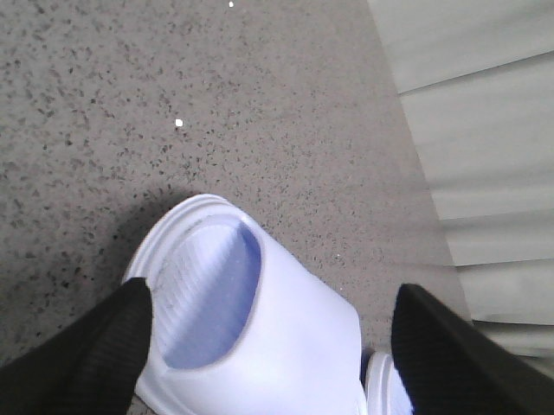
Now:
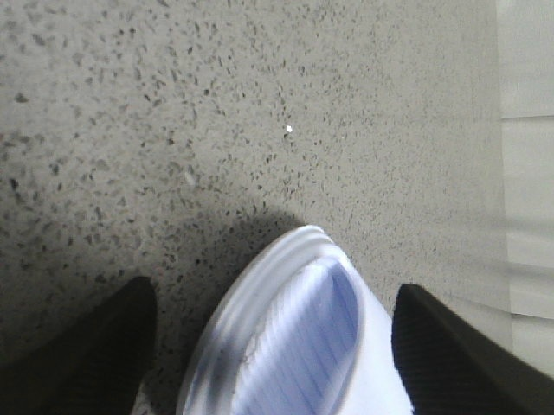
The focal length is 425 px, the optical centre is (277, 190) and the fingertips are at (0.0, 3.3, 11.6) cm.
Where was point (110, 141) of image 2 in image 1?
[15, 147]
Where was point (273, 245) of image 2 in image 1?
[171, 208]
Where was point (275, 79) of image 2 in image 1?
[156, 84]
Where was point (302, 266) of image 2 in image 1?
[199, 221]
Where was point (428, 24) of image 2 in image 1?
[298, 22]
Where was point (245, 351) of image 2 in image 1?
[156, 283]
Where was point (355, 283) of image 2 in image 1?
[257, 234]
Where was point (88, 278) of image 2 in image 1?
[19, 255]
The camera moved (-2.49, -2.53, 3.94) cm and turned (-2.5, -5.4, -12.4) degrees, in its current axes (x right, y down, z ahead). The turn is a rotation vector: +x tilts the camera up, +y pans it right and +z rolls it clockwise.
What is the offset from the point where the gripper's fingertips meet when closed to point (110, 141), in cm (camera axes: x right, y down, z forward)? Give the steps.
In image 1: (15, 147)
Lens distortion: small
Corrected for the turn = (15, 147) rotated by (2.5, 5.4, 12.4) degrees = (82, 82)
Parallax in y = 82 - 141 = -59 px
Pixels from centre = 82 - 190 = -108 px
Depth = (focal length * move down - pixels from centre * move ahead) / parallax = (425 * (-2.53) - (-108) * 3.94) / (-59) = (-1075.25 - (-425.52)) / (-59) = -649.73 / (-59) = 11.0 cm
Right of the camera = (x - centre x) * depth / focal length = (110 - 277) * 11.0 / 425 = -4.3 cm
Down from the camera = (y - centre y) * depth / focal length = (141 - 190) * 11.0 / 425 = -1.3 cm
From the fingertips = (right, down, depth) - fingertips = (-4.3, -1.3, 11.0) - (0.0, 3.3, 11.6) = (-4.3, -4.6, -0.6) cm
Would closing now pinch that exact spot? no
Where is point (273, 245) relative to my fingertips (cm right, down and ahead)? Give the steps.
In image 1: (171, 208)
Lens distortion: small
Corrected for the turn = (171, 208) rotated by (2.5, 5.4, 12.4) degrees = (213, 171)
Parallax in y = 171 - 245 = -74 px
Pixels from centre = 171 - 190 = -19 px
Depth = (focal length * move down - pixels from centre * move ahead) / parallax = (425 * (-2.53) - (-19) * 3.94) / (-74) = (-1075.25 - (-74.86)) / (-74) = -1000.39 / (-74) = 13.5 cm
Right of the camera = (x - centre x) * depth / focal length = (273 - 277) * 13.5 / 425 = -0.1 cm
Down from the camera = (y - centre y) * depth / focal length = (245 - 190) * 13.5 / 425 = 1.7 cm
From the fingertips = (right, down, depth) - fingertips = (-0.1, 1.7, 13.5) - (0.0, 3.3, 11.6) = (-0.1, -1.6, 1.9) cm
Would closing now pinch that exact spot? no
